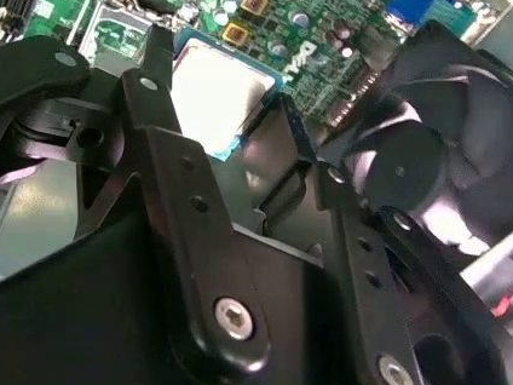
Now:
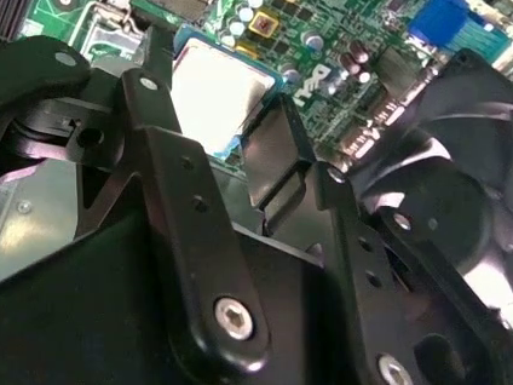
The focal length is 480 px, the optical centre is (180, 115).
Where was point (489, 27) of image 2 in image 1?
[458, 4]
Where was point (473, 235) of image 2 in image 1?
[431, 179]
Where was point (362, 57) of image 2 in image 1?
[344, 33]
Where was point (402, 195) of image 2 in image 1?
[374, 152]
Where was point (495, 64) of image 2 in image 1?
[463, 38]
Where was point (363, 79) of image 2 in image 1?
[346, 54]
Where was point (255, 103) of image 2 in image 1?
moved
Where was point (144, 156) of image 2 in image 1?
on the gripper
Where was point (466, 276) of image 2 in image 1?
[426, 212]
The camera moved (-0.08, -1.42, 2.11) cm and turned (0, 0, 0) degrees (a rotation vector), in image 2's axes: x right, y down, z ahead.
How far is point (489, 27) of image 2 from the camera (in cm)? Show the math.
Same point in image 1: (458, 4)
Lens distortion: small
Corrected for the turn = (458, 4) rotated by (0, 0, 0) degrees = (458, 4)
Disparity in x = 458 - 489 = -31 px
Pixels from centre = 458 - 180 = 278 px
Depth = (focal length * move right - pixels from centre * move ahead) / disparity = (480 * (-0.08) - 278 * 2.11) / (-31) = (-38.4 - 586.58) / (-31) = -624.98 / (-31) = 20.2 cm
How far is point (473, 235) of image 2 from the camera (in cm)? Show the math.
Same point in image 1: (431, 179)
Lens distortion: small
Corrected for the turn = (431, 179) rotated by (0, 0, 0) degrees = (431, 179)
Disparity in y = 179 - 235 = -56 px
Pixels from centre = 179 - 115 = 64 px
Depth = (focal length * move down - pixels from centre * move ahead) / disparity = (480 * (-1.42) - 64 * 2.11) / (-56) = (-681.6 - 135.04) / (-56) = -816.64 / (-56) = 14.6 cm
